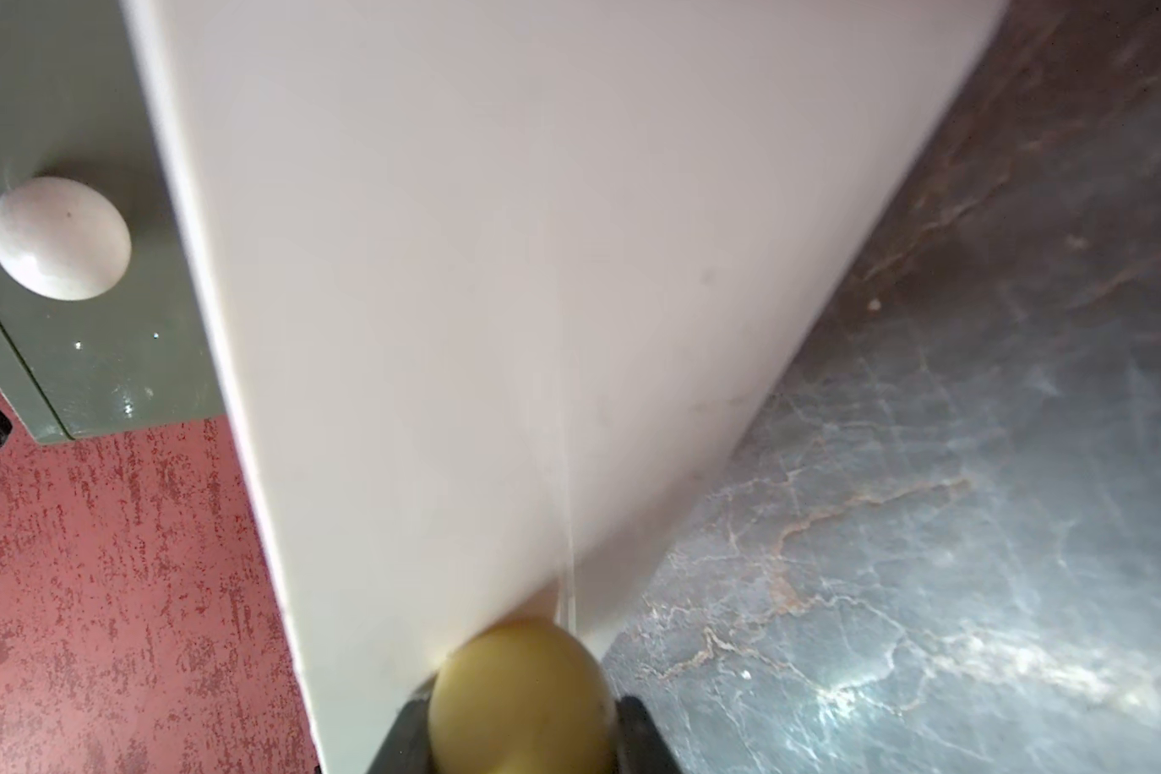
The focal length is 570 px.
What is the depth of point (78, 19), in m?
0.127
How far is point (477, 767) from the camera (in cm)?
7.9
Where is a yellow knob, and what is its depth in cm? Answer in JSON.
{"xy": [520, 706], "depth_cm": 8.1}
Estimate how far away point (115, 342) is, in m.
0.190
